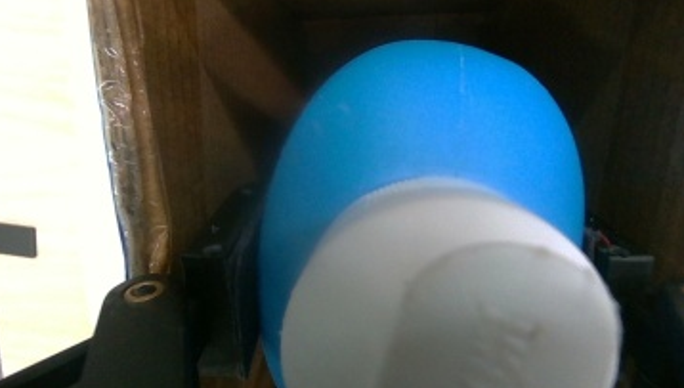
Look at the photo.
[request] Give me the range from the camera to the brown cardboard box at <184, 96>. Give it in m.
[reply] roughly 0.071 metres
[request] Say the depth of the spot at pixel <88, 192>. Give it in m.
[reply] roughly 0.265 metres
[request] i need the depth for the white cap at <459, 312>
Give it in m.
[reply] roughly 0.054 metres
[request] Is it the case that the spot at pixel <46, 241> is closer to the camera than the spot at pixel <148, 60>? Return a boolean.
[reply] false
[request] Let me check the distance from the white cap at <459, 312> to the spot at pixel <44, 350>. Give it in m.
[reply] roughly 0.346 metres
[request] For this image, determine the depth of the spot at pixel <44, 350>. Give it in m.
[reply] roughly 0.299 metres
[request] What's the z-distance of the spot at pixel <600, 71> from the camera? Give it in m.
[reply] roughly 0.081 metres
